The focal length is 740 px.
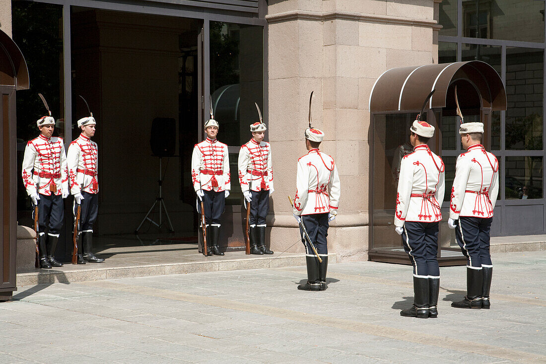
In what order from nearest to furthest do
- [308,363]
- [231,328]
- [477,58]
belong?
[308,363] → [231,328] → [477,58]

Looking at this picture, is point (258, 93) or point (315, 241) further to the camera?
point (258, 93)

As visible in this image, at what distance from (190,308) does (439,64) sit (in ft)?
19.4

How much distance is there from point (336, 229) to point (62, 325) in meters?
6.00

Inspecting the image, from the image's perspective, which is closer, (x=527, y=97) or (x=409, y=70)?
(x=409, y=70)

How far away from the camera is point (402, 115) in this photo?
11.8 meters

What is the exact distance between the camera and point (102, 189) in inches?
648

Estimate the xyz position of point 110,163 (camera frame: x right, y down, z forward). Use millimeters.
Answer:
(-3669, -416, 16703)

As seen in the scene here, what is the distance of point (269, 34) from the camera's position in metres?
12.7

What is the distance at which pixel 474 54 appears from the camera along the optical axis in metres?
14.9

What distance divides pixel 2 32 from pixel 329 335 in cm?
486

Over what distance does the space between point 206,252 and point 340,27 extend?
14.0 feet

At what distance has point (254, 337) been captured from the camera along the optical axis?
6320mm

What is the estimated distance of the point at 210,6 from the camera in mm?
12172

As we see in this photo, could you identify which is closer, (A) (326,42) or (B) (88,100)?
(A) (326,42)

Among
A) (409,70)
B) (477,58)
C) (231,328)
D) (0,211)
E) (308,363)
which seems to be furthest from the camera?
(477,58)

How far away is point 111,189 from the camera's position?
16625mm

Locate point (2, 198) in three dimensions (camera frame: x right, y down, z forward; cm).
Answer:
(-299, 18, 817)

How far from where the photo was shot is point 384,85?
12.0 m

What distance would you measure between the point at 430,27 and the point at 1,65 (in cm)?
778

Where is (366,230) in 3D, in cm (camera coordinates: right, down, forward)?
(155, 80, 1226)

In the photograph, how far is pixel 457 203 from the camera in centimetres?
798

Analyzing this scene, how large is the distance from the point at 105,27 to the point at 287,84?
5.61 metres
